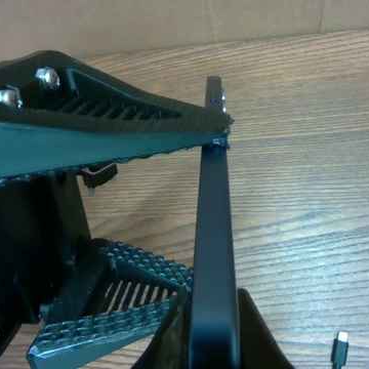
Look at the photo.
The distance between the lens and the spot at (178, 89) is 45.1 centimeters.
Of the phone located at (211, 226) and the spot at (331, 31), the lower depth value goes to the phone located at (211, 226).
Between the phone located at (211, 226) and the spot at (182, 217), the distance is 29.6 centimeters.
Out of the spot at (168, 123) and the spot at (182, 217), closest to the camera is the spot at (168, 123).
